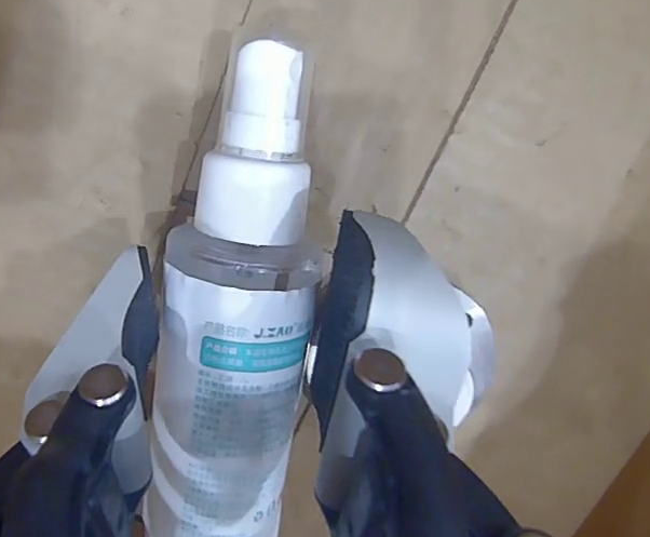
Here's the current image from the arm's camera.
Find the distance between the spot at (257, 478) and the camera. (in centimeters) About 11.8 cm.
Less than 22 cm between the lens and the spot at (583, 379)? Yes
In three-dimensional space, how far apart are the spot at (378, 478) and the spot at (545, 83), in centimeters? It comes to 10.9 cm.
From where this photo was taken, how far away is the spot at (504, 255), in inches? Around 6.0 in.
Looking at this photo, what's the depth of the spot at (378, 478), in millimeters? 77 mm from the camera.
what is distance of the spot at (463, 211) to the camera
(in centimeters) 14.5 cm.
